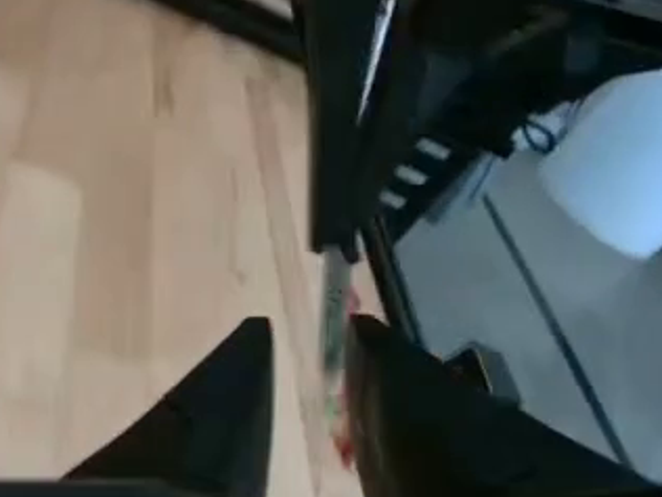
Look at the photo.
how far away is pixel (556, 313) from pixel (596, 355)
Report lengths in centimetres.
19

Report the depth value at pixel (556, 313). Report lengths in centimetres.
259

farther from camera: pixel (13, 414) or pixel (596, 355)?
pixel (596, 355)

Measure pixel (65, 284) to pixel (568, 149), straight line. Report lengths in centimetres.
330

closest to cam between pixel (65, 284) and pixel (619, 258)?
pixel (65, 284)

